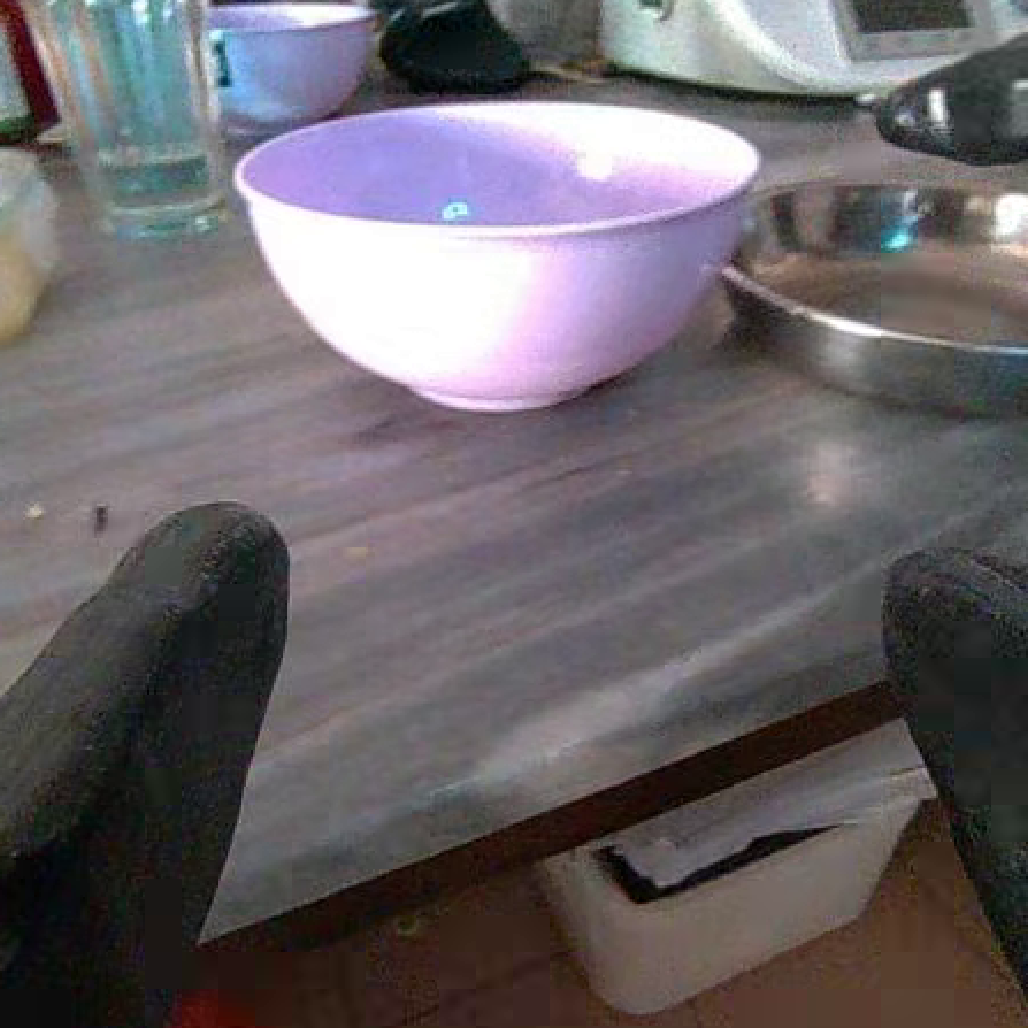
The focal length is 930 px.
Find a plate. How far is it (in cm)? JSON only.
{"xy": [973, 293], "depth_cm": 30.9}
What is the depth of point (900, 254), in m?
0.33
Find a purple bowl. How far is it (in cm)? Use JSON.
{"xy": [495, 235], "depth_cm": 19.6}
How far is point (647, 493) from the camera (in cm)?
22.5
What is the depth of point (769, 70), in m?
0.58
